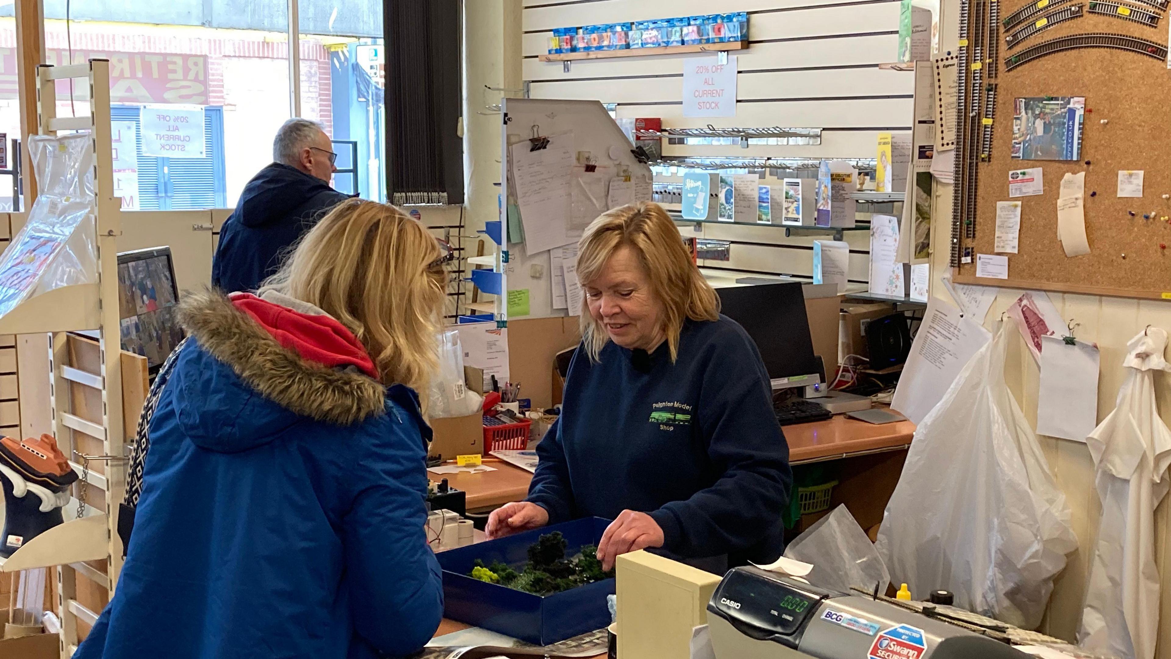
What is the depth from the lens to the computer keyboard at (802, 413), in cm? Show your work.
Opposite edges: (777, 417), (829, 411)
Actual size parallel to the image plane ≈ 18.7 cm
Size in the image = sqrt((829 - 777)^2 + (417 - 411)^2) = 52 px
Focal length ≈ 1130 px
Distance = focal length * actual size / size in the image = 1130 * 18.7 / 52 = 406.4 cm
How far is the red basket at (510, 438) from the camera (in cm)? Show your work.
Opposite edges: (483, 438), (529, 433)
Actual size parallel to the image plane ≈ 14.9 cm
Size in the image = sqrt((529 - 483)^2 + (438 - 433)^2) = 46 px
Distance = focal length * actual size / size in the image = 1130 * 14.9 / 46 = 366.0 cm
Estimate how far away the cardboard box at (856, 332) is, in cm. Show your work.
Opposite edges: (865, 303), (866, 356)
Actual size parallel to the image plane ≈ 21.6 cm
Size in the image = sqrt((866 - 865)^2 + (356 - 303)^2) = 53 px
Distance = focal length * actual size / size in the image = 1130 * 21.6 / 53 = 460.5 cm
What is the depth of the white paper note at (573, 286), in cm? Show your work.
Opposite edges: (569, 257), (577, 316)
Actual size parallel to the image plane ≈ 21.0 cm
Size in the image = sqrt((577 - 569)^2 + (316 - 257)^2) = 60 px
Distance = focal length * actual size / size in the image = 1130 * 21.0 / 60 = 395.5 cm
